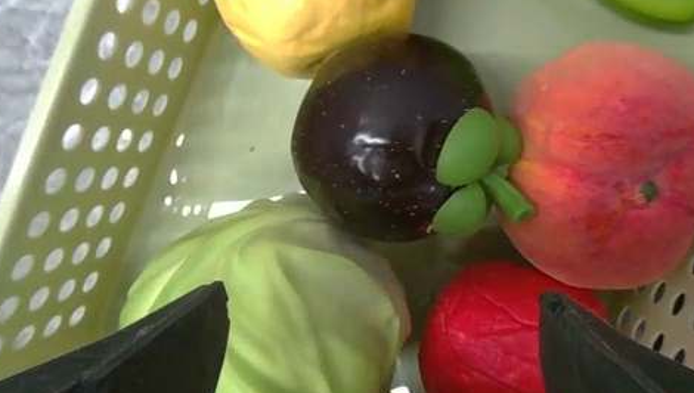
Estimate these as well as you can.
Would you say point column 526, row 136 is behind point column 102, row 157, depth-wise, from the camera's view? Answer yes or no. no
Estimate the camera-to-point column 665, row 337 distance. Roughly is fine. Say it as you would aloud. twenty centimetres
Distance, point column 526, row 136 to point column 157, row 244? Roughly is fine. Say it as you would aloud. sixteen centimetres
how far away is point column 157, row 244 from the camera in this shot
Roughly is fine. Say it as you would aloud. twenty-seven centimetres
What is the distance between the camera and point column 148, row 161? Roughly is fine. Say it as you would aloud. twenty-six centimetres
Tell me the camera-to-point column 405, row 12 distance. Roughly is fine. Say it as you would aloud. twenty-one centimetres
